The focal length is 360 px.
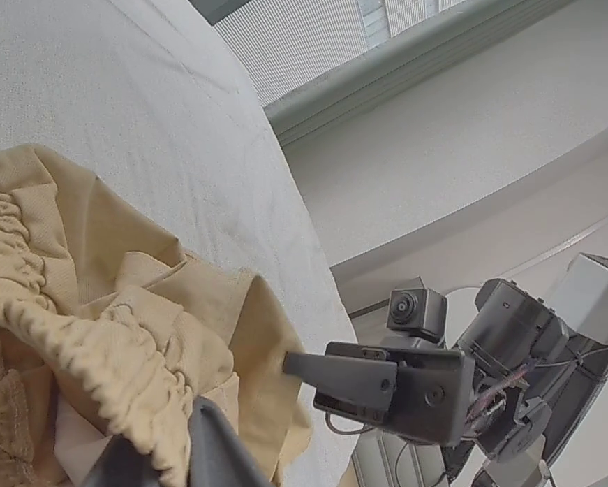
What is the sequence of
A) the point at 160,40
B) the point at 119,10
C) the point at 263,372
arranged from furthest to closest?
the point at 160,40 > the point at 119,10 > the point at 263,372

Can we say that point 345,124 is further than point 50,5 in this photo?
Yes

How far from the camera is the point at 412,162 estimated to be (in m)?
2.139

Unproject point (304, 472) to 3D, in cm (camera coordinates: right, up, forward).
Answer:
(1.9, -29.3, 44.2)

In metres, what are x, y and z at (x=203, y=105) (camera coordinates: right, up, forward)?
(-0.173, 0.254, 0.617)

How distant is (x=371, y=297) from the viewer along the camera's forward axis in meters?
2.738

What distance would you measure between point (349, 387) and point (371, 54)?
6.398 ft

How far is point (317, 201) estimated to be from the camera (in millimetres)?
2213

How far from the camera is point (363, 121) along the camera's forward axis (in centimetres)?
220.8

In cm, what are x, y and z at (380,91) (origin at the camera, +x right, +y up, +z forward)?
(47.8, 85.8, 207.9)

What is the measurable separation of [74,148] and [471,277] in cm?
278.9

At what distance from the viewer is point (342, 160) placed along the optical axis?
87.04 inches

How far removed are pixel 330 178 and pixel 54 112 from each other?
80.23 inches

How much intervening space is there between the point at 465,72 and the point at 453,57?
12.6 cm

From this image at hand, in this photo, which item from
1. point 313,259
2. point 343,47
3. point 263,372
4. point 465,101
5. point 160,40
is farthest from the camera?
point 465,101

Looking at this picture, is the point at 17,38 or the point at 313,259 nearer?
the point at 17,38

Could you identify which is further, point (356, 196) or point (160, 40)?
point (356, 196)

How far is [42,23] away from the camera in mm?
237

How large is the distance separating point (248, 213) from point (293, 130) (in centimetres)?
159.8

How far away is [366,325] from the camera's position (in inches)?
105.20

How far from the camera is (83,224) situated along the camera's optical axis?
15.3cm

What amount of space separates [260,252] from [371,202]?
66.06 inches

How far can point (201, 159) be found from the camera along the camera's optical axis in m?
0.493
